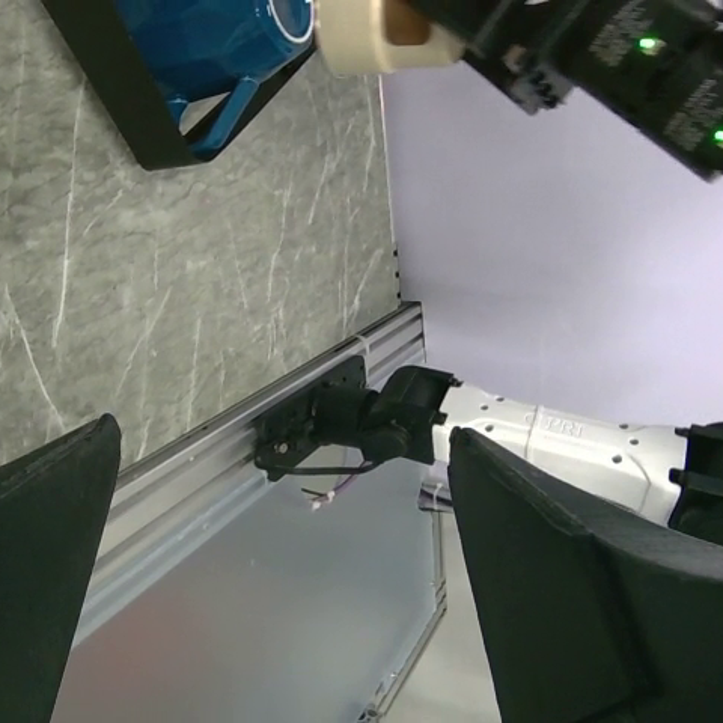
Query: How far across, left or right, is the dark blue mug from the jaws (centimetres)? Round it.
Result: 5cm to the left
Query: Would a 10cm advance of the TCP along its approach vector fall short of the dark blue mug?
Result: Yes
